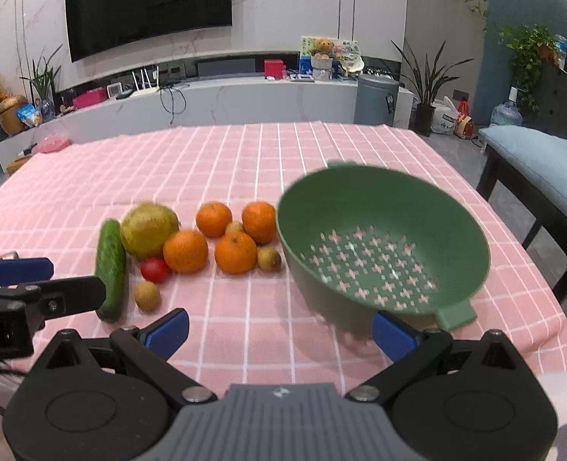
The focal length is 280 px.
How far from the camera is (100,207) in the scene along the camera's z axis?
0.403 meters

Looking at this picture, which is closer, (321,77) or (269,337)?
(269,337)

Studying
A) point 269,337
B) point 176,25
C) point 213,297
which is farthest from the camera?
point 176,25

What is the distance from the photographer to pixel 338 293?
0.581ft

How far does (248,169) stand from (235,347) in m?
0.323

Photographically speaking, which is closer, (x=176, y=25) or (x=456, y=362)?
(x=456, y=362)

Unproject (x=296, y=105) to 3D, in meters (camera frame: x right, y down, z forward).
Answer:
(0.083, -0.820, 1.737)

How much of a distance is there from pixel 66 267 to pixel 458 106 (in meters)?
2.686

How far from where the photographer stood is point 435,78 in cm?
165.7

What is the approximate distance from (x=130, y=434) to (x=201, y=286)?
0.841 ft

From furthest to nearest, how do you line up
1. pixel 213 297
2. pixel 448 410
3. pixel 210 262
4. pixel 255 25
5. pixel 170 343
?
pixel 255 25
pixel 210 262
pixel 213 297
pixel 170 343
pixel 448 410

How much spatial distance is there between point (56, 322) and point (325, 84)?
1.833 m

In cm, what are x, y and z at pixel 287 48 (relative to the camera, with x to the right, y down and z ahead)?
(2.6, -128.8, 171.8)

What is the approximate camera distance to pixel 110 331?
0.771ft

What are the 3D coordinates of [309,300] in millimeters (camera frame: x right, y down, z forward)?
(21, 56, 224)

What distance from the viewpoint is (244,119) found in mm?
1778

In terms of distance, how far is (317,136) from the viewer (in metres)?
0.608

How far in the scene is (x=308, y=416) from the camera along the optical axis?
0.154 ft

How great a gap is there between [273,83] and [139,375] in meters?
1.853

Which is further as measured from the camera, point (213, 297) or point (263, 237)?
point (263, 237)

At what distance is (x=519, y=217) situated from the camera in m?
1.139

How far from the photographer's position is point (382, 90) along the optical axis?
1.448 m

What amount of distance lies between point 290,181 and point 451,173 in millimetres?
342
